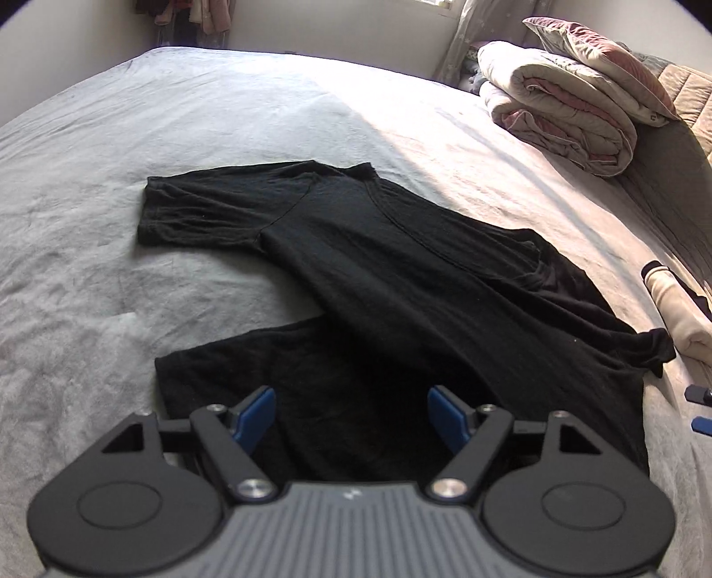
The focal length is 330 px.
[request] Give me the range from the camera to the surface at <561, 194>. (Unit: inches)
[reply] 20.8
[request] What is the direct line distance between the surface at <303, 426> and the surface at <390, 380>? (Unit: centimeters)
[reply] 6.0
